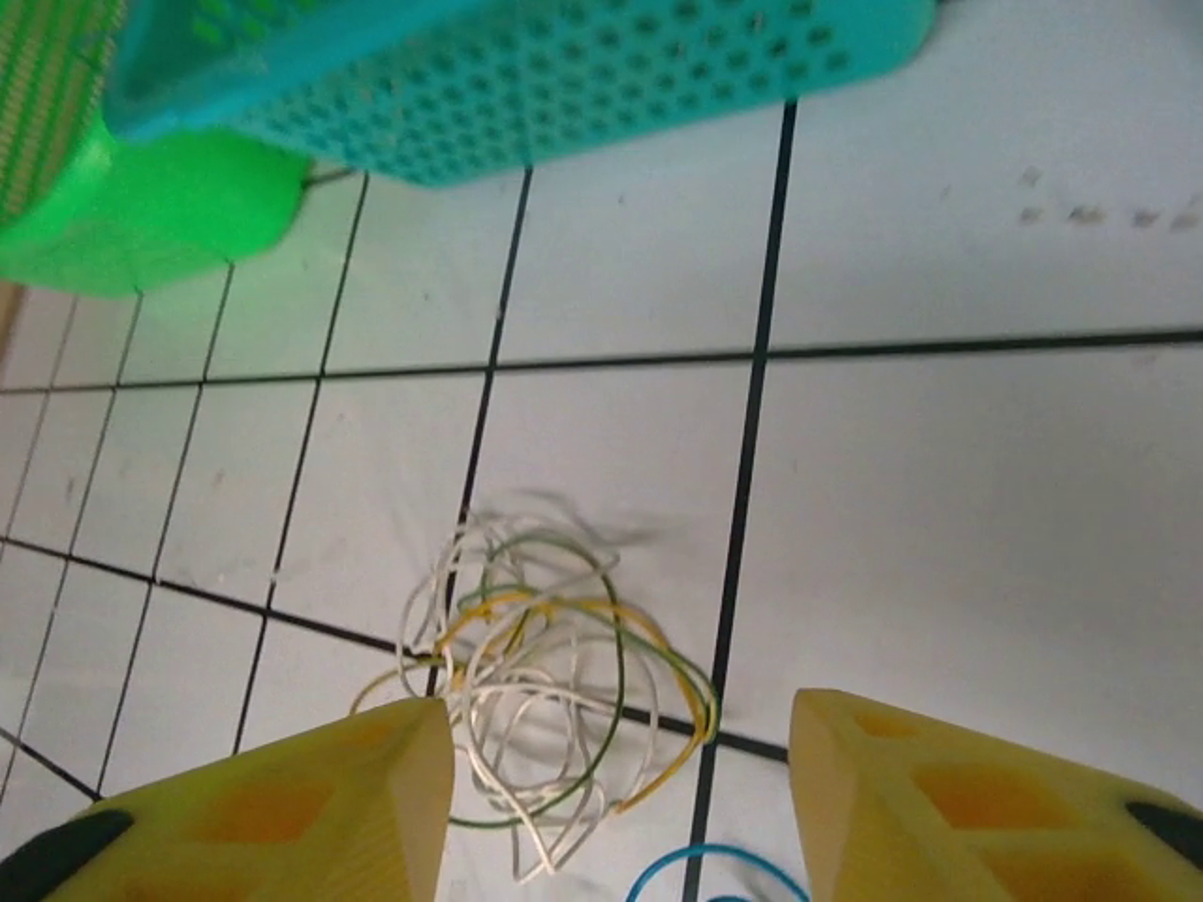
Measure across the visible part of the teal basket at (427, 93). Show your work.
Real size ≈ 21.3 cm
Opposite edges: (106, 92), (809, 92)
Apparent size = 809 - 106 = 703 px
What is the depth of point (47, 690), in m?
0.392
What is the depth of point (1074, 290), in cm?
16.3
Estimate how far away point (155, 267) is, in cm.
37.8
